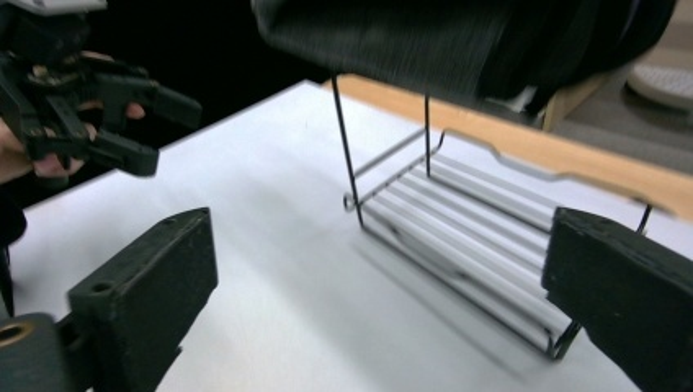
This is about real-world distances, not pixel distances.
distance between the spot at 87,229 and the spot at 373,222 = 35.6 cm
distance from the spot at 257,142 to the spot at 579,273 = 50.4 cm
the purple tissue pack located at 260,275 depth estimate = not in frame
